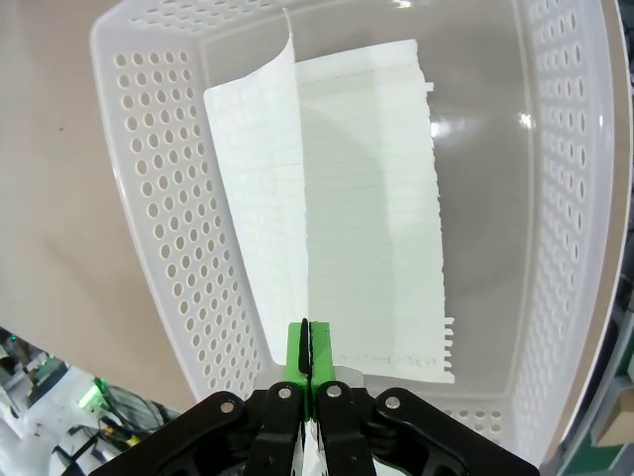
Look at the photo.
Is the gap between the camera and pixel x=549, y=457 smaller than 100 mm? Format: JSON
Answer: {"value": false}
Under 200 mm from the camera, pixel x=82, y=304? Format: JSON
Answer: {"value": false}
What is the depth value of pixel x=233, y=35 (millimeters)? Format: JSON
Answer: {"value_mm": 183}
